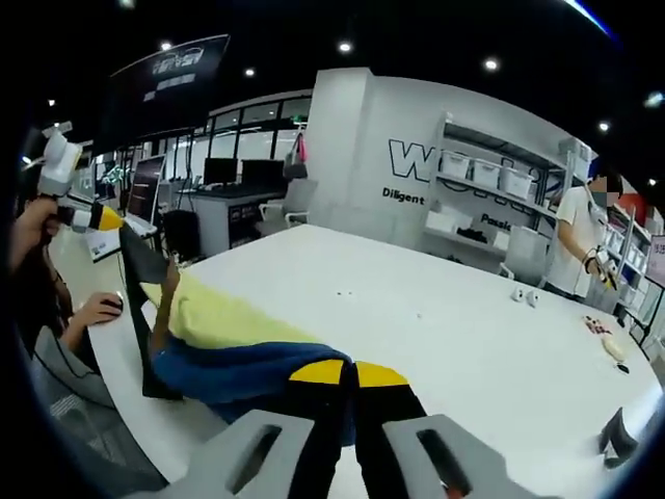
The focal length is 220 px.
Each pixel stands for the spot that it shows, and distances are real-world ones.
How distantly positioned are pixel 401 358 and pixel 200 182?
3.439 m

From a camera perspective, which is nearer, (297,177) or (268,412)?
(268,412)

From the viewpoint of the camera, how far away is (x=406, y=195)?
2569 millimetres

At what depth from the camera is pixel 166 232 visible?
2008 millimetres

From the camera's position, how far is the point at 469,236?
6.454 ft

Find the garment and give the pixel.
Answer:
(223, 333)

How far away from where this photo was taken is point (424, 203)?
2517 millimetres

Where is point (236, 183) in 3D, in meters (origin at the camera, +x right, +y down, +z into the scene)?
(-1.851, -1.291, 3.211)

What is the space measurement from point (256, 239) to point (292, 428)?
8.713 feet

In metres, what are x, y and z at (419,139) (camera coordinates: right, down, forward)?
(0.905, -1.483, 2.309)

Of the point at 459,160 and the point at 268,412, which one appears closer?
the point at 268,412

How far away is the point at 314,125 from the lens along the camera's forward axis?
7.861 ft

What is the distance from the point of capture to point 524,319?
1.855 ft

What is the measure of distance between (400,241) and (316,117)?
76.90 inches

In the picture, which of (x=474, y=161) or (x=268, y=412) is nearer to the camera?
(x=268, y=412)

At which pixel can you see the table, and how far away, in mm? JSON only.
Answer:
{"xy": [436, 322], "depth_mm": 527}

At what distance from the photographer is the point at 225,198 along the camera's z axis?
1.927 metres

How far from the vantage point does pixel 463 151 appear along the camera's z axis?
2.156 metres

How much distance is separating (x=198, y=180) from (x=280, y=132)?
1.592m
